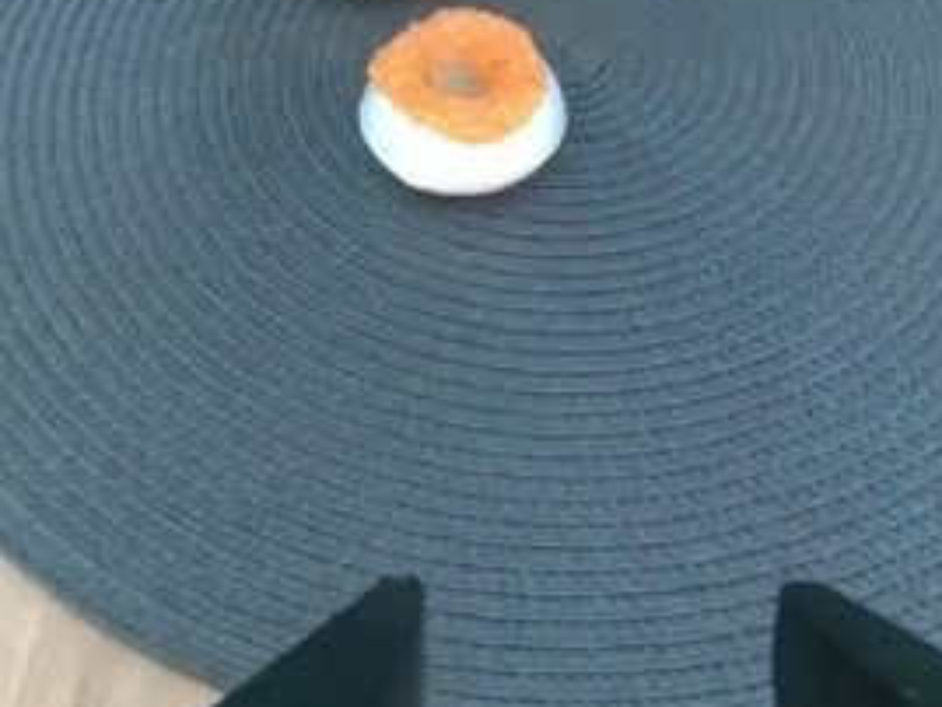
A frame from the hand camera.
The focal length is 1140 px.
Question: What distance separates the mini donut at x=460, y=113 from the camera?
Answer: 25.8 centimeters

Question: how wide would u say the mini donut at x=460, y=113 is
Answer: 4.3 centimeters

